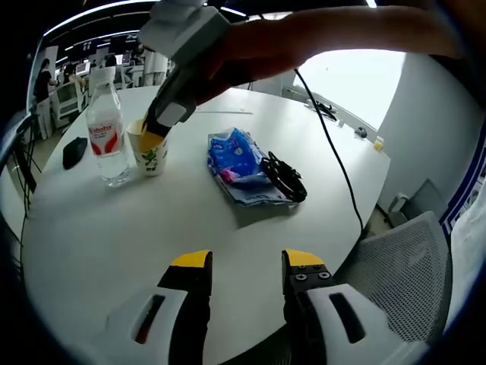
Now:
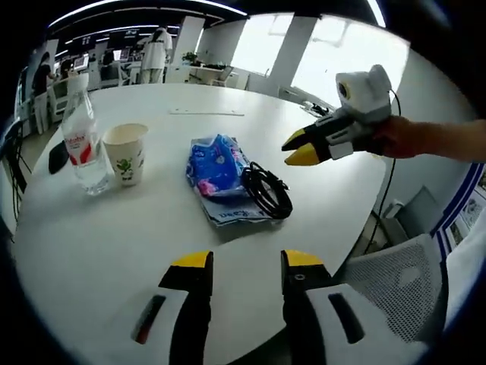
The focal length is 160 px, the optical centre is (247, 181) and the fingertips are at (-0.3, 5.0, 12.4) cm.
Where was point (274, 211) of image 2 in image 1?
[293, 194]
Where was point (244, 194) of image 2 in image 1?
[265, 180]
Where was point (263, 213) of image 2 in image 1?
[281, 197]
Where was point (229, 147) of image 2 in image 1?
[246, 140]
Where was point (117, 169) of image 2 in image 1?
[141, 160]
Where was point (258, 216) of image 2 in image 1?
[278, 199]
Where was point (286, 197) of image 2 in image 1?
[300, 184]
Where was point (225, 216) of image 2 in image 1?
[249, 198]
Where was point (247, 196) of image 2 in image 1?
[267, 182]
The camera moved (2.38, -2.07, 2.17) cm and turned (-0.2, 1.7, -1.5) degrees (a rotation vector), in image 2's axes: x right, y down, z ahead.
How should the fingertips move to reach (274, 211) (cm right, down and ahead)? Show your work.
Same point in image 1: (293, 194)
Lens distortion: small
With the camera's turn undone = (293, 194) rotated by (0.2, -1.7, 1.5) degrees = (288, 194)
Parallax in y = 194 - 211 = -17 px
Pixels from centre = 194 - 181 = 13 px
Depth = (focal length * move down - pixels from centre * move ahead) / parallax = (160 * (-2.07) - 13 * 2.17) / (-17) = (-331.2 - 28.21) / (-17) = -359.41 / (-17) = 21.1 cm
Right of the camera: about 3.7 cm
Down from the camera: about 4.1 cm
From the fingertips = (right, down, depth) - fingertips = (3.7, 4.1, 21.1) - (-0.3, 5.0, 12.4) = (4.0, -0.9, 8.7) cm
Would closing now pinch that exact spot? no
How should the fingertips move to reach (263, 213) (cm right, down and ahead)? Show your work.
Same point in image 1: (281, 197)
Lens distortion: small
With the camera's turn undone = (281, 197) rotated by (0.2, -1.7, 1.5) degrees = (276, 197)
Parallax in y = 197 - 213 = -16 px
Pixels from centre = 197 - 181 = 16 px
Depth = (focal length * move down - pixels from centre * move ahead) / parallax = (160 * (-2.07) - 16 * 2.17) / (-16) = (-331.2 - 34.72) / (-16) = -365.92 / (-16) = 22.9 cm
Right of the camera = (x - centre x) * depth / focal length = (263 - 247) * 22.9 / 160 = 2.3 cm
Down from the camera = (y - centre y) * depth / focal length = (213 - 181) * 22.9 / 160 = 4.6 cm
From the fingertips = (right, down, depth) - fingertips = (2.3, 4.6, 22.9) - (-0.3, 5.0, 12.4) = (2.6, -0.4, 10.5) cm
Would closing now pinch that exact spot? no
